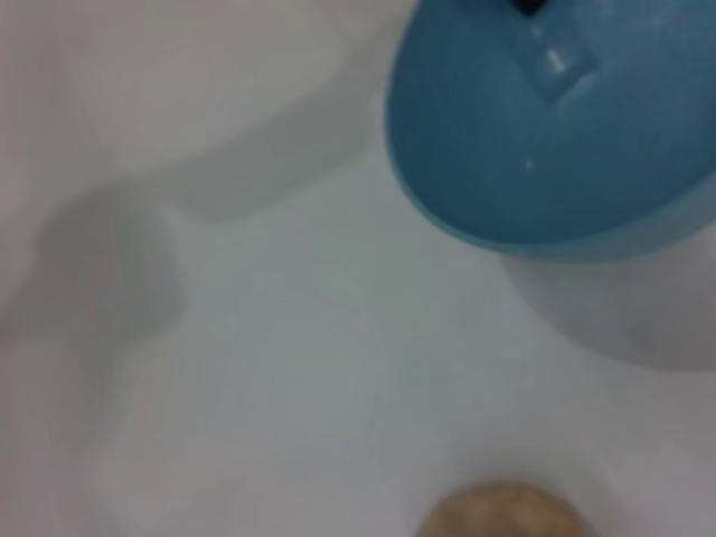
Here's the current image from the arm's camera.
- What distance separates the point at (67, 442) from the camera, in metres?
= 0.327
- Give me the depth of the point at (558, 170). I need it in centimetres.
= 31.0
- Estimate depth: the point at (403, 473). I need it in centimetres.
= 28.0
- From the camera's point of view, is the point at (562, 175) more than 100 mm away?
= Yes
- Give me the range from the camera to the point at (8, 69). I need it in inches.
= 20.0
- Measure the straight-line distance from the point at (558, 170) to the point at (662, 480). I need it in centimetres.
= 13.7
